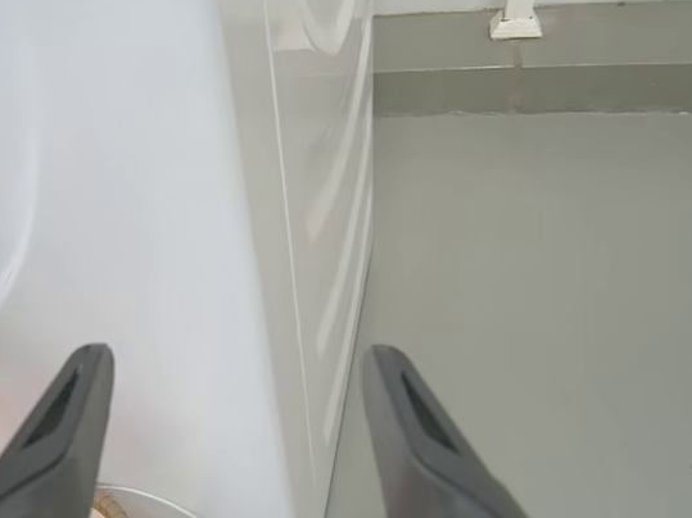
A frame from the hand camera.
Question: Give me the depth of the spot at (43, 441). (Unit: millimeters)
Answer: ~71 millimeters

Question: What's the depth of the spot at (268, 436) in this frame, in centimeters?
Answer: ~30.5 centimeters

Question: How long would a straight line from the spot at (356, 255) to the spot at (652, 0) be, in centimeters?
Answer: ~79.0 centimeters

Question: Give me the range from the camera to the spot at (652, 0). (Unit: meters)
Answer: ~1.066 meters

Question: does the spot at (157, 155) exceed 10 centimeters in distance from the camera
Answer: Yep

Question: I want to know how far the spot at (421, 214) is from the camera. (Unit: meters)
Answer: ~0.777 meters

